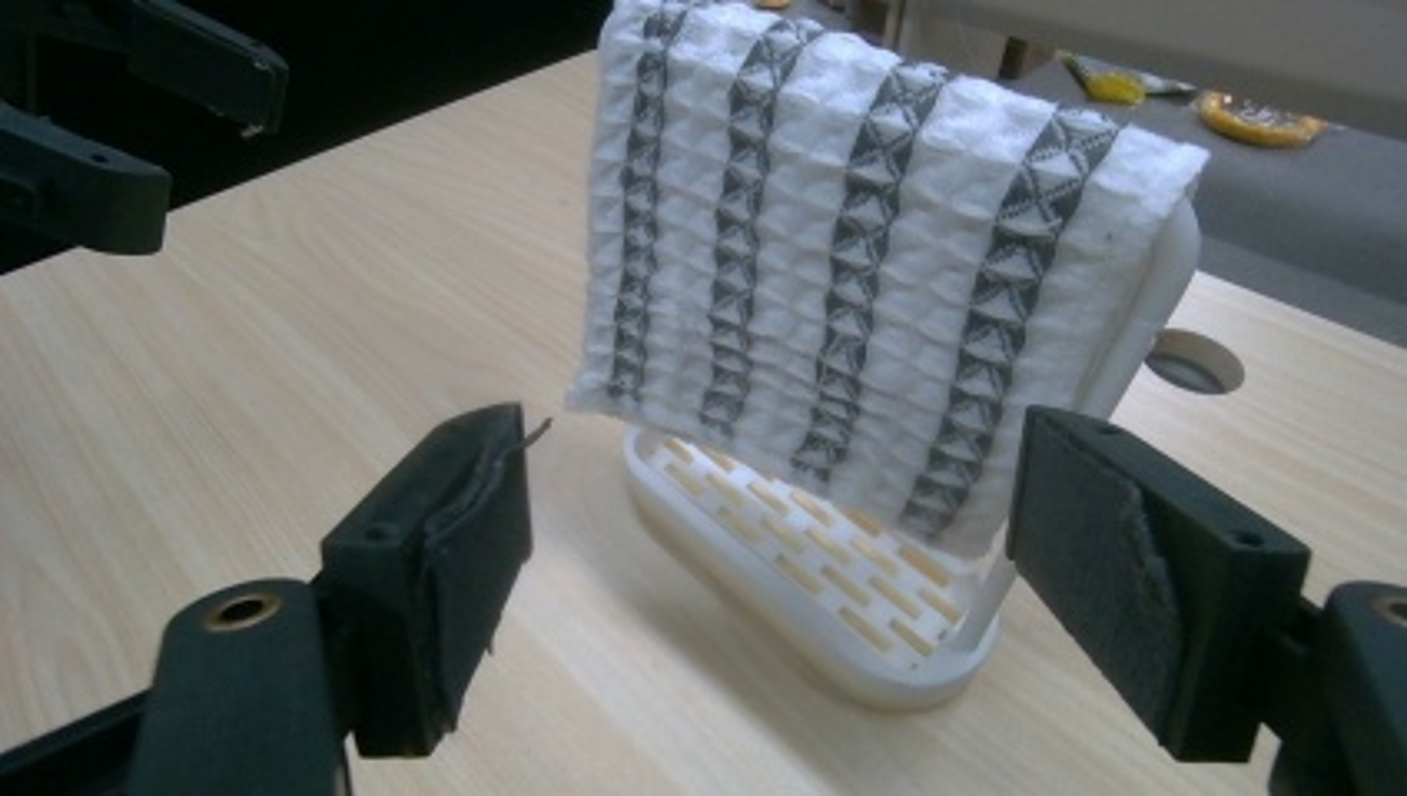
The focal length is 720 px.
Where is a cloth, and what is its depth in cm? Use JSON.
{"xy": [877, 223], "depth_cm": 15.8}
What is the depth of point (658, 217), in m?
0.20
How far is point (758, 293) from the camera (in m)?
0.19
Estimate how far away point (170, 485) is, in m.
0.32
